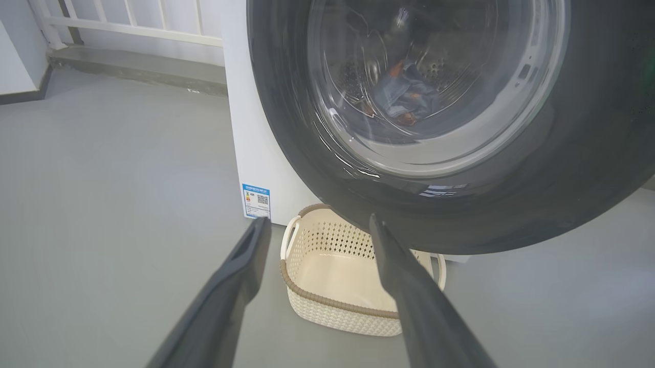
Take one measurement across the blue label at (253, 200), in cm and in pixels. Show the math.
Real span ≈ 6.7 cm
Opposite edges: (243, 201), (270, 200)
Apparent span = sqrt((270 - 243)^2 + (201 - 200)^2) = 27 px
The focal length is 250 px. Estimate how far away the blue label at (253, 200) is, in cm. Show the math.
Depth = focal length * real span / apparent span = 250 * 6.7 / 27 = 62.0 cm
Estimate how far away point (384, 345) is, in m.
0.45
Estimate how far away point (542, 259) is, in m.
0.65
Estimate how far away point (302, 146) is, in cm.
43.6
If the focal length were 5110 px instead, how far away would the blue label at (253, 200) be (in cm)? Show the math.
Depth = focal length * real span / apparent span = 5110 * 6.7 / 27 = 1268.0 cm
